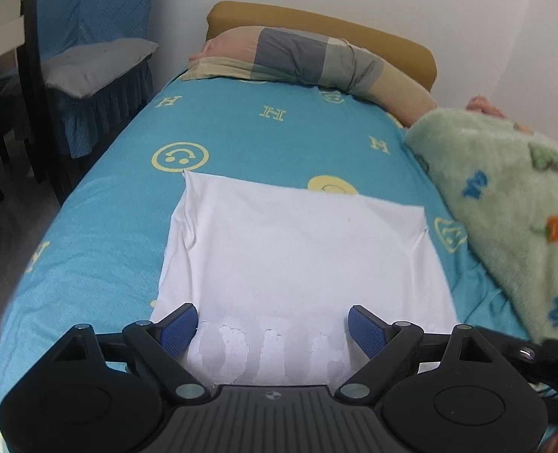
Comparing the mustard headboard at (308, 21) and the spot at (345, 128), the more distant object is the mustard headboard at (308, 21).
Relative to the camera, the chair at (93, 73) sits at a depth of 54 cm.
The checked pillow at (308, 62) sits 59 cm from the camera.
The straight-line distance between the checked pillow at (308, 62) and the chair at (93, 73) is 56 cm.
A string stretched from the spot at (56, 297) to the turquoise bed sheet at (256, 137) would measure 34 cm.
